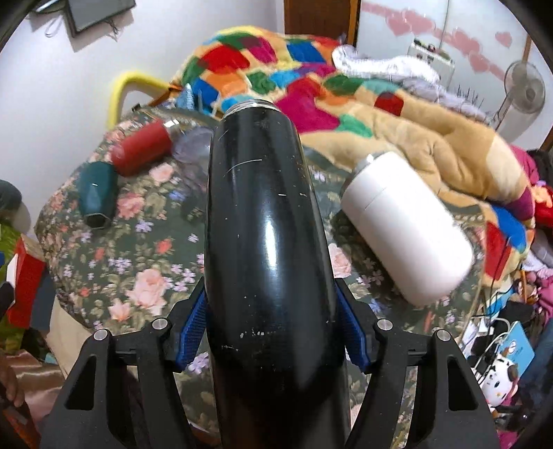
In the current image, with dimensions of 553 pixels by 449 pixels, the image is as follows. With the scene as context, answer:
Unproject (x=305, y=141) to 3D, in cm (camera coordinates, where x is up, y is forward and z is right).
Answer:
(16.8, 41.2, 5.9)

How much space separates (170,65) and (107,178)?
1.420m

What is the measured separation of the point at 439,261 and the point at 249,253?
0.487 feet

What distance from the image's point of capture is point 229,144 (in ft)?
0.357

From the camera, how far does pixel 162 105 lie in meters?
0.605

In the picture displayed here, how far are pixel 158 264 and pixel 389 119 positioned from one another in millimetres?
572

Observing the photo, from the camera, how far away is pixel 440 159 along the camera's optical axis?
14.54 inches

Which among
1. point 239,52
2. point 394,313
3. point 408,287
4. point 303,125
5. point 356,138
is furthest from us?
point 239,52

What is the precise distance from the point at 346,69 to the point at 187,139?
72.8 cm

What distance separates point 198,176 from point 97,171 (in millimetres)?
196

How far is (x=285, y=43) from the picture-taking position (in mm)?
638

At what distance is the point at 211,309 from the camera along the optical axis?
0.267 ft

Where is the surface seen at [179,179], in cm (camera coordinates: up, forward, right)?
(6.5, 28.3, -13.9)

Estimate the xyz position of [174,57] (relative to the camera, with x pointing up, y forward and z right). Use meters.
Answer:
(1.197, 1.054, -0.710)

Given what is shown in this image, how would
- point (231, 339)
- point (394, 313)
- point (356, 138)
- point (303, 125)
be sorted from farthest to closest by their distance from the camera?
point (303, 125)
point (356, 138)
point (394, 313)
point (231, 339)

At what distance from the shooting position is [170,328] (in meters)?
0.068

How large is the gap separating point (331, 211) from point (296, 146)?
0.140 meters

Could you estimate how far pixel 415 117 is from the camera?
1.419ft

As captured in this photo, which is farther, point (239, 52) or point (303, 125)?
point (239, 52)

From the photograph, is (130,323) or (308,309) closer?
(308,309)

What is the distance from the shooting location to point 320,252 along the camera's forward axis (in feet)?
0.296

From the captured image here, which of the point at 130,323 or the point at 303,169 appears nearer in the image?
the point at 303,169

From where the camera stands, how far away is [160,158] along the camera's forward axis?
1.027 ft
